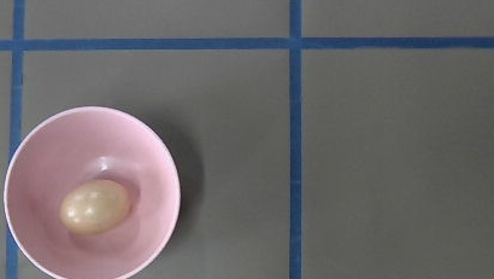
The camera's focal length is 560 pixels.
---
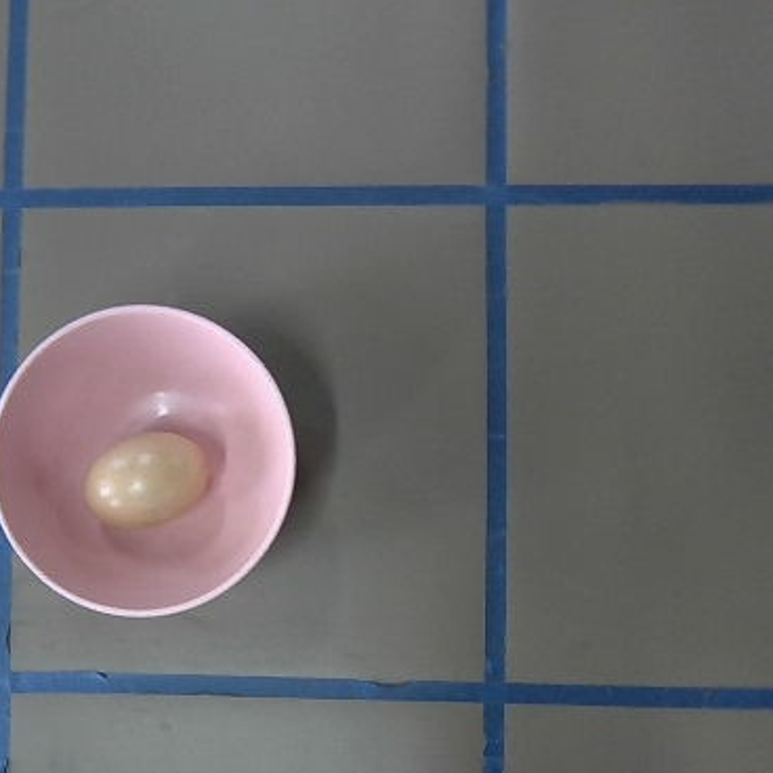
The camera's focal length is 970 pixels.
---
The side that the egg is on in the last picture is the left.
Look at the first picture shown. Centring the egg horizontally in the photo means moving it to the right.
